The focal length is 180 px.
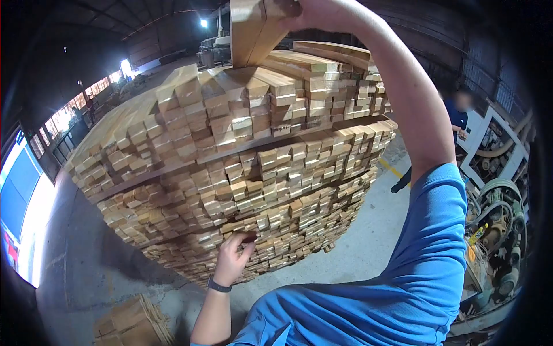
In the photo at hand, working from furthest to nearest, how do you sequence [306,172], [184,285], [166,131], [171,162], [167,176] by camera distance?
1. [184,285]
2. [306,172]
3. [167,176]
4. [171,162]
5. [166,131]

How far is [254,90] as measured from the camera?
36.1 cm

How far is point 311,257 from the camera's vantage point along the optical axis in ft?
5.16

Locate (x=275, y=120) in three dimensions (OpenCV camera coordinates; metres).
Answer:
(0.010, -0.158, 0.433)

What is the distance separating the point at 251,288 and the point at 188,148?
1.42 meters

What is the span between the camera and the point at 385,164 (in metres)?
2.40

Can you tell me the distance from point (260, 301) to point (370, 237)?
1.69 m

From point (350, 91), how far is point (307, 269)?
1.50 meters

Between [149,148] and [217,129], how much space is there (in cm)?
18.2

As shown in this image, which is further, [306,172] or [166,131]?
[306,172]

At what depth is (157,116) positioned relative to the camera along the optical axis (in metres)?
0.32

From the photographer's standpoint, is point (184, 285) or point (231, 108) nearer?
point (231, 108)

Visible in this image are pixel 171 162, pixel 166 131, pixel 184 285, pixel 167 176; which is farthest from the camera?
pixel 184 285

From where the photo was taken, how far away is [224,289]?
356mm

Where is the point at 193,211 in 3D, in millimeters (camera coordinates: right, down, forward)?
(-268, 98, 562)

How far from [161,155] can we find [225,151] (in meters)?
0.17

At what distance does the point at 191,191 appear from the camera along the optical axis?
532mm

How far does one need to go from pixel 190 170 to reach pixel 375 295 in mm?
514

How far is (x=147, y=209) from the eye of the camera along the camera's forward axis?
1.610 feet

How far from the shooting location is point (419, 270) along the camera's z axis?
0.446 feet

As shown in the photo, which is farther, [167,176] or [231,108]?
[167,176]

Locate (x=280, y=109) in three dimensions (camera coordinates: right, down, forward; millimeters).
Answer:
(23, -179, 411)

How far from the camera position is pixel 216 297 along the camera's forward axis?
1.106 feet
